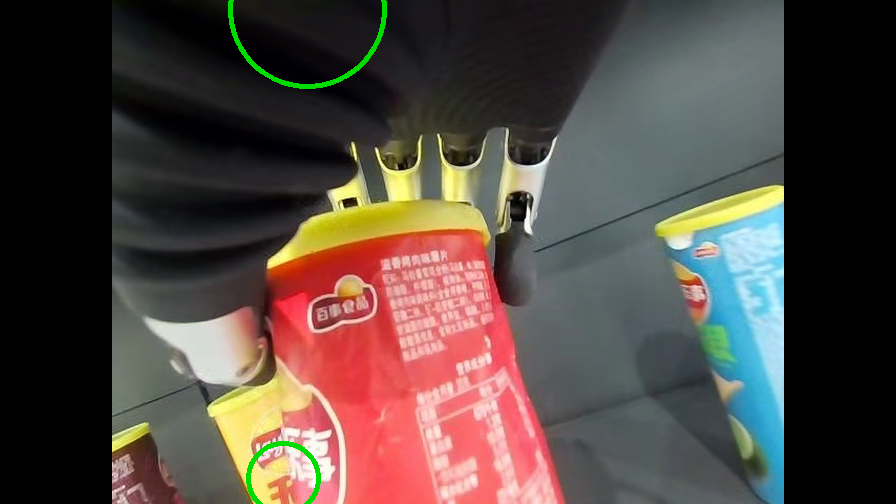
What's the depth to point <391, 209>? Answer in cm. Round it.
9 cm.
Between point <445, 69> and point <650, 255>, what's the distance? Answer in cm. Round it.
42 cm.
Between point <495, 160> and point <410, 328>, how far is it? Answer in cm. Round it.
37 cm.
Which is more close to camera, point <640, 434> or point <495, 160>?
Point <640, 434>.
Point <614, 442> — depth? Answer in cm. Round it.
32 cm.
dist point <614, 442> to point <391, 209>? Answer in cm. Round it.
35 cm.
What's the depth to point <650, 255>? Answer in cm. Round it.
40 cm.
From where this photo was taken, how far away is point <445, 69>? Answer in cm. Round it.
6 cm.
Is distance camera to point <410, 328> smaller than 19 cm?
Yes.
